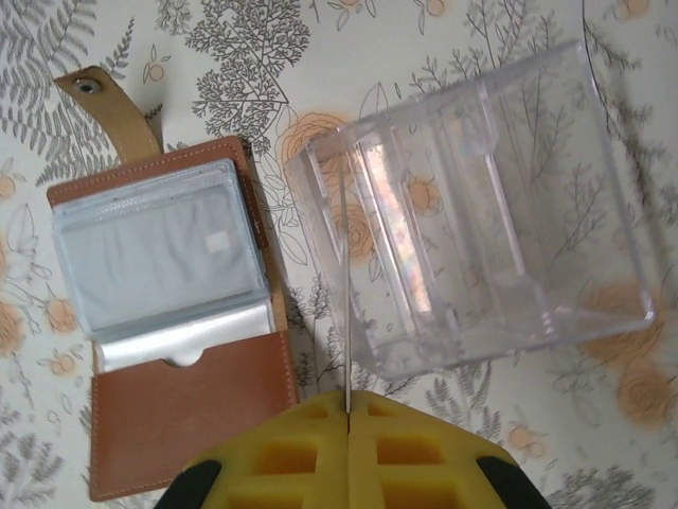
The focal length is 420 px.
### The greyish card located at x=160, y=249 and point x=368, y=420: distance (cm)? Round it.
16

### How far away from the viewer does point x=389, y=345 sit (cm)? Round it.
21

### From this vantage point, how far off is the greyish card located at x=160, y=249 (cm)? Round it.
20

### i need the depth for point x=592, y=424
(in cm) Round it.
21

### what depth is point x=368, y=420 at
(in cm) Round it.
8

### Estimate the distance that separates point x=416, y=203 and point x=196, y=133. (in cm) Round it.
12

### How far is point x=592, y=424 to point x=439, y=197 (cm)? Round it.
14

